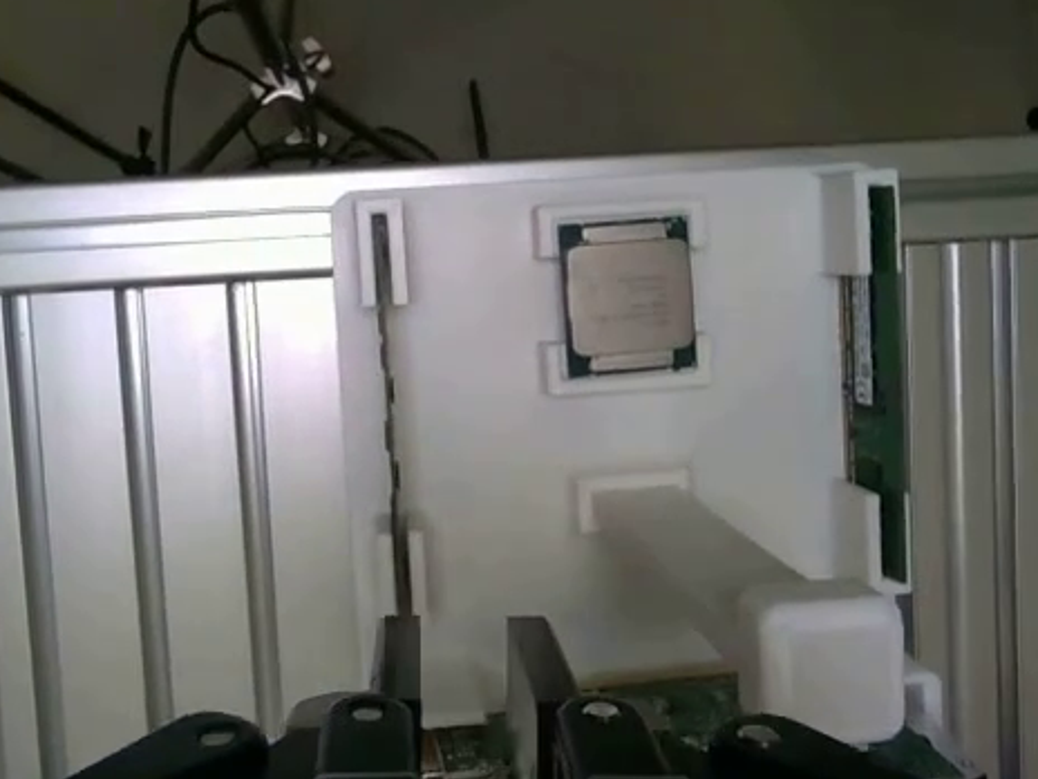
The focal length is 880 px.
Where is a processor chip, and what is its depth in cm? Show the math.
Location: (623, 269)
Endpoints: (623, 223), (633, 371)
Apparent size = sqrt((633 - 623)^2 + (371 - 223)^2) = 148 px
Real size ≈ 5.0 cm
Distance from the camera = focal length * real size / apparent size = 880 * 5.0 / 148 = 29.7 cm
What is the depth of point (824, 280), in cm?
31.3
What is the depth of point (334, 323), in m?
0.314
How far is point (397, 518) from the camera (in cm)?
29.4
